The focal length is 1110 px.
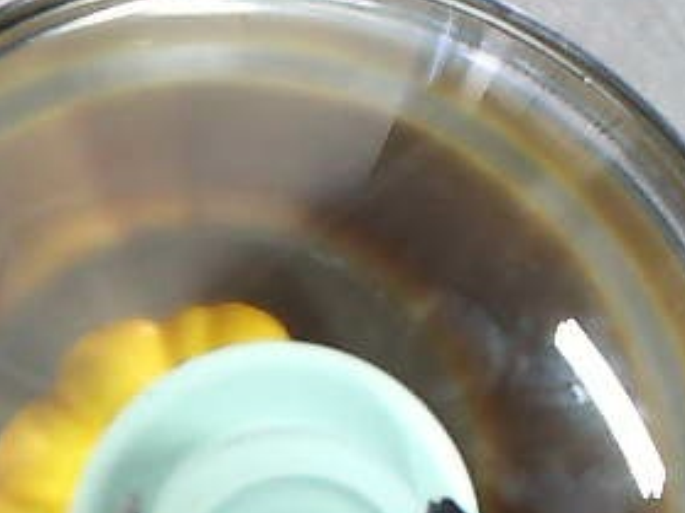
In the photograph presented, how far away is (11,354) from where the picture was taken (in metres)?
0.153

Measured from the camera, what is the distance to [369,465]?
0.109 m

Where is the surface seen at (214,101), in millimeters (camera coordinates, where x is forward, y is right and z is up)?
(157, -18, 22)

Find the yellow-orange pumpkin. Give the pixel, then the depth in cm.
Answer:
[38, 474], 15.3 cm

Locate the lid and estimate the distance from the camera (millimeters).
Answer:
(516, 229), 162 millimeters

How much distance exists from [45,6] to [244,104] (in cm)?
3.1

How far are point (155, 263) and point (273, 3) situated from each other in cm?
4.1

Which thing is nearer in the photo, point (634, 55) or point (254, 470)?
point (254, 470)

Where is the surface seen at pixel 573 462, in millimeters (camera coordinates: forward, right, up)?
(159, 32, -29)

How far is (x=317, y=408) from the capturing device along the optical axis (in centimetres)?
11.9

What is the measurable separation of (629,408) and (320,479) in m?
0.068

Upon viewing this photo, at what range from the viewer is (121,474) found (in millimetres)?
123

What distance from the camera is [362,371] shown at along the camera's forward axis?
0.123 meters

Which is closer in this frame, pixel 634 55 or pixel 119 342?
pixel 119 342

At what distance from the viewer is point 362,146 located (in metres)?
0.161

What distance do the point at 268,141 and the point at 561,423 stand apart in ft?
0.189

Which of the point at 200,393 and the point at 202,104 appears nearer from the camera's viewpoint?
the point at 200,393

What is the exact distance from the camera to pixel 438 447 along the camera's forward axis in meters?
0.125

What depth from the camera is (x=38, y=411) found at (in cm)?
15.4
